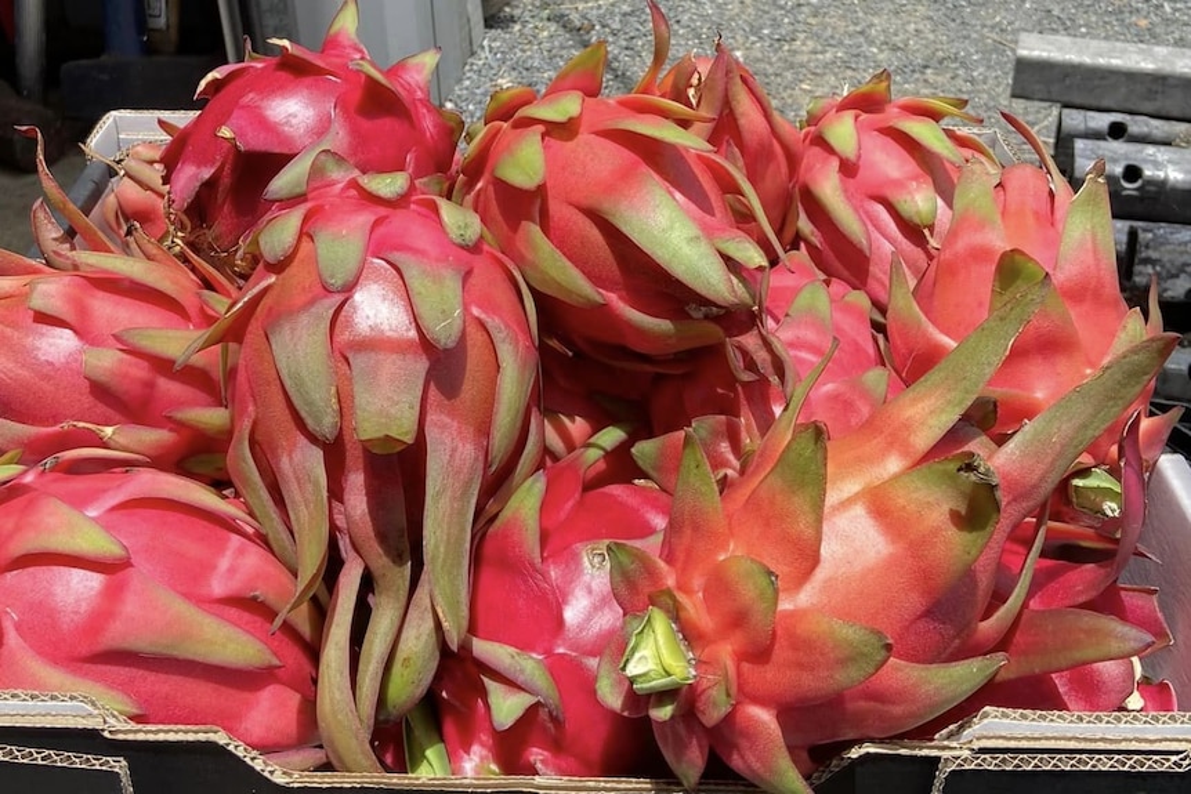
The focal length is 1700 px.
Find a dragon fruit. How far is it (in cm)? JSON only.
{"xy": [379, 421], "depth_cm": 46.9}
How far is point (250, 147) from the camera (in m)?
0.587
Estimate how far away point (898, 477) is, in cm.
45.1
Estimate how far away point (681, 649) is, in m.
0.449
